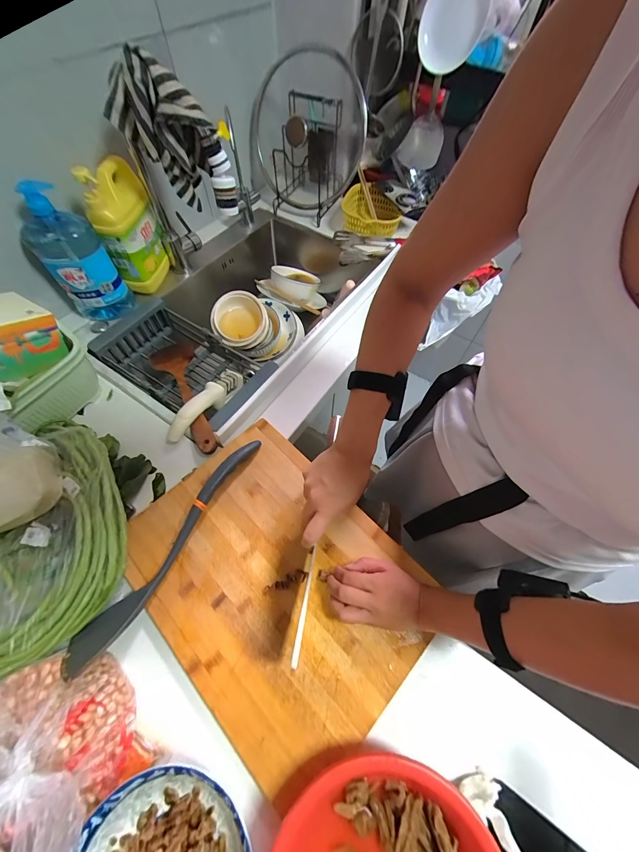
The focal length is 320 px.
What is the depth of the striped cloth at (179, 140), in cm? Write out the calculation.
Opposite edges: (111, 66), (238, 211)
Real size ≈ 32.2 cm
Size in pixels = √((238 - 111)² + (211 - 66)²) = 193 px
Depth = focal length × real size / size in pixels = 320 × 32.2 / 193 = 53.4 cm
